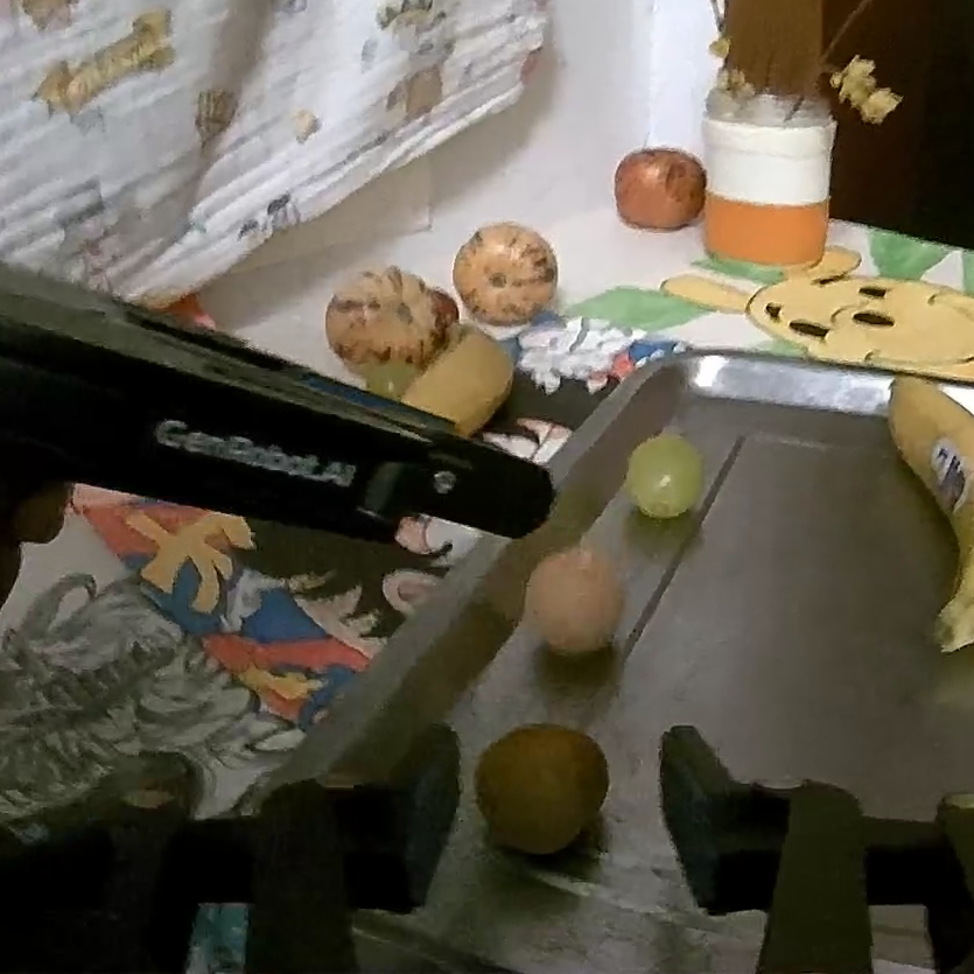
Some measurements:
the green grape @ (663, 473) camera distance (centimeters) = 28
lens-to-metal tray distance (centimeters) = 24
